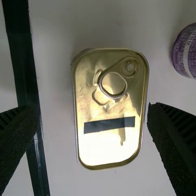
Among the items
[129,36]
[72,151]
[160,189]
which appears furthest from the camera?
[160,189]

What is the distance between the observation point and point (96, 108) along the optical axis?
120 mm

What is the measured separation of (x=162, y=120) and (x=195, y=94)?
0.420 feet

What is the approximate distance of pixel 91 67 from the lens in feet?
0.361

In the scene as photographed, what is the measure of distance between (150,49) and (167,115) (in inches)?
3.49

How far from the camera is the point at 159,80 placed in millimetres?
175

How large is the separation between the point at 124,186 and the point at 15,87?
0.188m

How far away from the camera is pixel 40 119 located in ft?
0.545

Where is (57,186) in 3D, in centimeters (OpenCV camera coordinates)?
(-5.0, 10.9, 19.9)

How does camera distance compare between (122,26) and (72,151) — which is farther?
(72,151)

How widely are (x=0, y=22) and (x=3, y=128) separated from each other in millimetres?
94

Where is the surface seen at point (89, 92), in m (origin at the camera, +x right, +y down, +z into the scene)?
(-0.006, -0.004, 0.115)

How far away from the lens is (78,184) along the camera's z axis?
0.205 meters

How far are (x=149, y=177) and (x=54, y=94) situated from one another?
17.7 centimetres

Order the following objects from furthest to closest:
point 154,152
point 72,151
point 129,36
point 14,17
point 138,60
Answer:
point 154,152, point 72,151, point 129,36, point 14,17, point 138,60

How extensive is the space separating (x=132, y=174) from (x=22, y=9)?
0.223m

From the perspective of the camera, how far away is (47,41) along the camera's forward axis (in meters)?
0.143

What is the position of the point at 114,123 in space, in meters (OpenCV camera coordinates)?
(0.013, 0.020, 0.127)

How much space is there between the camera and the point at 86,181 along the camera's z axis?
20.5cm

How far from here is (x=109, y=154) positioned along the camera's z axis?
5.35 inches

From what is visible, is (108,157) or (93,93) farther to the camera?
(108,157)

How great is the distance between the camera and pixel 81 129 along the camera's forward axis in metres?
0.124
